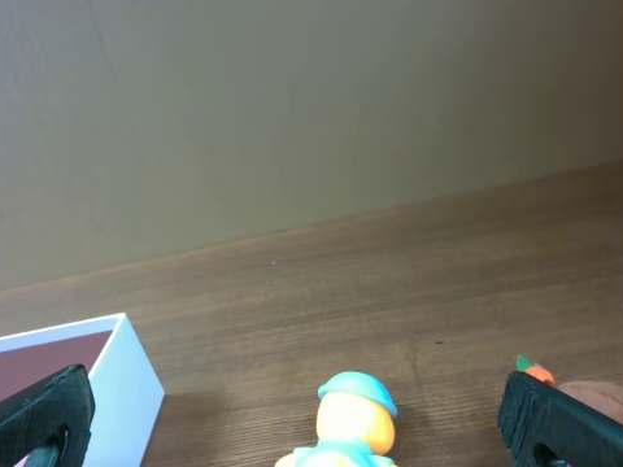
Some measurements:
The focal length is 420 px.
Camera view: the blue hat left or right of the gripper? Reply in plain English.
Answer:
Compared with the jaws, the blue hat is off to the right.
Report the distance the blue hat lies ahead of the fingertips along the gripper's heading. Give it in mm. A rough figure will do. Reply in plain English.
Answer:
Measured along the approach axis, the fingertips are short of the blue hat by 143 millimeters.
